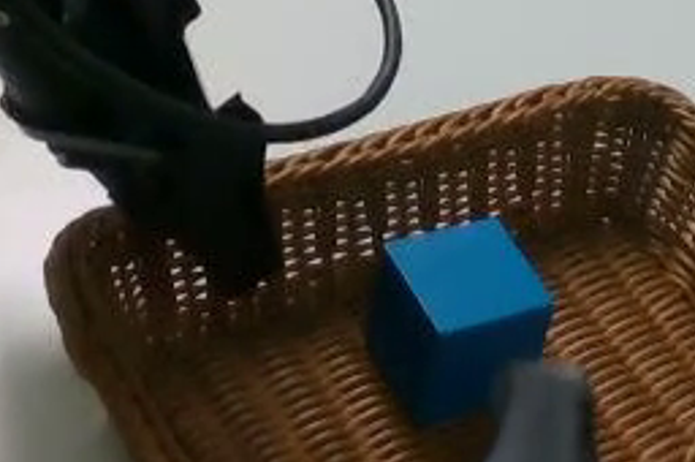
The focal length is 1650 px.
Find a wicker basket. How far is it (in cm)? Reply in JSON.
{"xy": [674, 153], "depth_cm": 72.4}
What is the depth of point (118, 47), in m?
0.54
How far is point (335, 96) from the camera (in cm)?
79.1
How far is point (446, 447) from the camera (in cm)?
61.9
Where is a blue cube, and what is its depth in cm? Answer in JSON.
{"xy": [465, 313], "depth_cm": 59.8}
